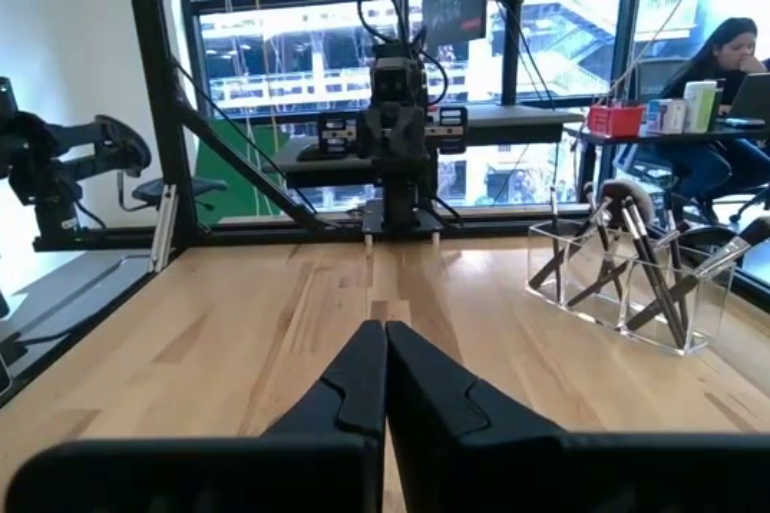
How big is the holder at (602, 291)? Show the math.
True size ≈ 22.9 cm
Edge pixels: (529, 262), (723, 311)
Apparent size = √((723 − 529)² + (311 − 262)²) = 200 px
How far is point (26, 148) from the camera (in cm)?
69.8
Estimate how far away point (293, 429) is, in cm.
5.9
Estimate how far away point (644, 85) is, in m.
2.864
